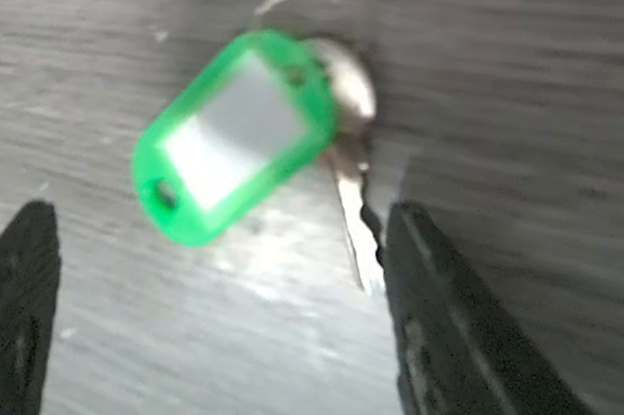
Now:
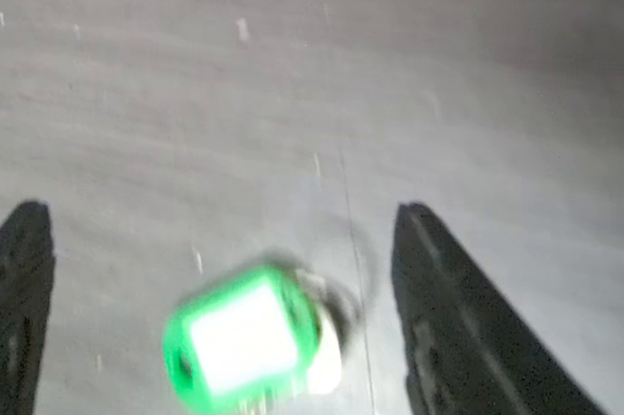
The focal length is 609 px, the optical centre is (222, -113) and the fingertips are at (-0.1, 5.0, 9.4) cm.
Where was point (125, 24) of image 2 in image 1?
out of view
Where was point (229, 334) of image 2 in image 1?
[215, 136]
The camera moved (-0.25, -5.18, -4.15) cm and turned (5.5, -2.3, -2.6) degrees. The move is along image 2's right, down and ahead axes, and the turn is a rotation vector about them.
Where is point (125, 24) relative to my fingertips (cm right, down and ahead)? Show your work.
Match in image 1: out of view, so can't triangulate
Depth ≈ 17.0 cm
Right of the camera ≈ -2.7 cm
Down from the camera ≈ 3.6 cm
From the fingertips = (right, down, depth) - fingertips = (-2.7, 3.6, 17.0) - (-0.1, 5.0, 9.4) = (-2.6, -1.4, 7.6) cm
If I closed now, would that point be between the fingertips? no
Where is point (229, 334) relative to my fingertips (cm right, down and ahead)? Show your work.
Match in image 1: (215, 136)
Lens distortion: small, but non-square pixels can throw off triangulation
Depth ≈ 14.4 cm
Right of the camera ≈ 0.2 cm
Down from the camera ≈ 9.9 cm
From the fingertips = (right, down, depth) - fingertips = (0.2, 9.9, 14.4) - (-0.1, 5.0, 9.4) = (0.3, 4.9, 5.0) cm
If I closed now, would that point be between the fingertips? no
